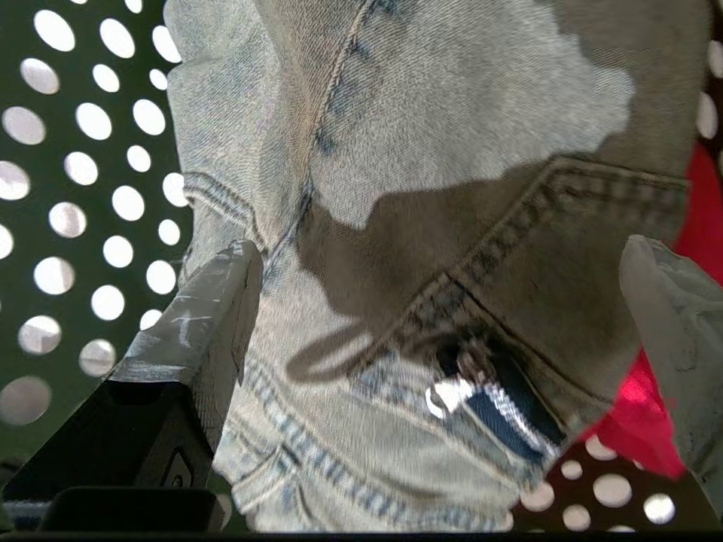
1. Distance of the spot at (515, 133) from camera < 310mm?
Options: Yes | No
Yes
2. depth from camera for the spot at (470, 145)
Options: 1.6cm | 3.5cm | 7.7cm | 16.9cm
16.9cm
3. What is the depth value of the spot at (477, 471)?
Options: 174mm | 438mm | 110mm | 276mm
174mm
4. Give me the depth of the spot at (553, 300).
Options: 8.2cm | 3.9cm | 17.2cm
17.2cm
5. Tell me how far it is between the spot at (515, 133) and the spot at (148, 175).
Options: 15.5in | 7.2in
7.2in
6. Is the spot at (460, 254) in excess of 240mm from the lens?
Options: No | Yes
No
